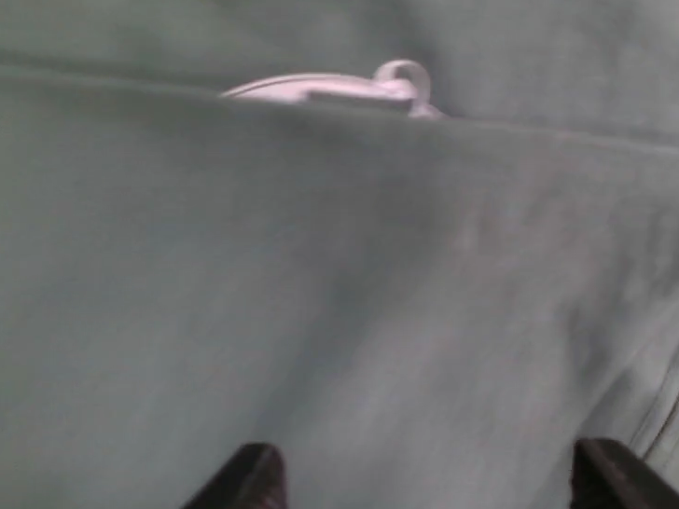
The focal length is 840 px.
Input: dist the spot at (239, 176) to the spot at (362, 25)? In cm, please. Leave out the unit.
Output: 3.8
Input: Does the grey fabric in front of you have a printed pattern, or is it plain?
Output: The grey fabric is plain, with only some soft creases and shading.
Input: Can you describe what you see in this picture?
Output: I see a wide expanse of grey fabric with a pale pinkish object poking out from behind its edge near the top, and two dark gripper tips at the bottom.
Input: camera to the point at (348, 90) distance pls
In cm, please. Leave out the unit.
Output: 16.8
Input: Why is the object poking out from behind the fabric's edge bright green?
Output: It isn't bright green; the object poking out there is a pale pinkish colour.
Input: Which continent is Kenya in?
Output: Kenya is in Africa.
Input: Please give distance of the spot at (55, 212) from the point at (348, 90). In cm, please. Leave out the unit.
Output: 6.1
Input: If I'm looking through this camera, how far away is the spot at (471, 229)? In cm, please. Leave out the unit.
Output: 16.7
